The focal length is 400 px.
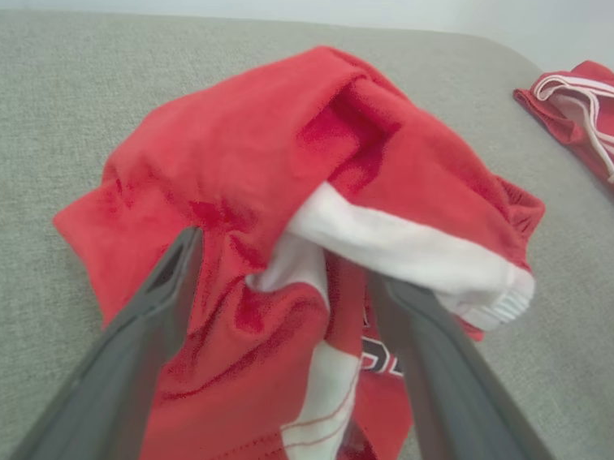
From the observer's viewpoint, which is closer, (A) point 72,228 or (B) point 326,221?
(B) point 326,221

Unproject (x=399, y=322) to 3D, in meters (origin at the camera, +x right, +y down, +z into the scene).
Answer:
(0.019, 0.019, 0.083)

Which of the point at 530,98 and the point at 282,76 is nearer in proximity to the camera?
the point at 282,76

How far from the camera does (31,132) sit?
6.93 inches

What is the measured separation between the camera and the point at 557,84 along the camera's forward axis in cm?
37.3

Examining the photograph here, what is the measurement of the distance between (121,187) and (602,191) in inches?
14.49

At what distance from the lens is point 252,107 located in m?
0.096

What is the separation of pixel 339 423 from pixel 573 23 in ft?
3.222

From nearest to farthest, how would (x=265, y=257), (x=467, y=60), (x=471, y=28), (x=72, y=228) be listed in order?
(x=265, y=257)
(x=72, y=228)
(x=467, y=60)
(x=471, y=28)

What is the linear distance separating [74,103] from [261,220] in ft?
0.562

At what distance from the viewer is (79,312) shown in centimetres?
13.6

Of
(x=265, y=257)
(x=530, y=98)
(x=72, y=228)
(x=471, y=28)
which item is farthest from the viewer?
(x=471, y=28)

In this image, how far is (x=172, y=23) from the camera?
0.300m

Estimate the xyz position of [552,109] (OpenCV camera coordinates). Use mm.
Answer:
(226, -112, 371)

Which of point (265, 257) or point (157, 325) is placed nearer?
point (157, 325)

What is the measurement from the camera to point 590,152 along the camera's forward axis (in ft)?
1.132

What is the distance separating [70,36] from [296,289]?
25.3 centimetres

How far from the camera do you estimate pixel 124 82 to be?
0.729ft

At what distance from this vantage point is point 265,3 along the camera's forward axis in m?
0.488

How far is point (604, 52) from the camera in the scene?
945 millimetres

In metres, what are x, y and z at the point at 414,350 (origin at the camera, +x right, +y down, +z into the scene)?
(0.020, 0.023, 0.075)

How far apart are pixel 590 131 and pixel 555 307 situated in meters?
0.199

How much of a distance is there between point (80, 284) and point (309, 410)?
0.095m
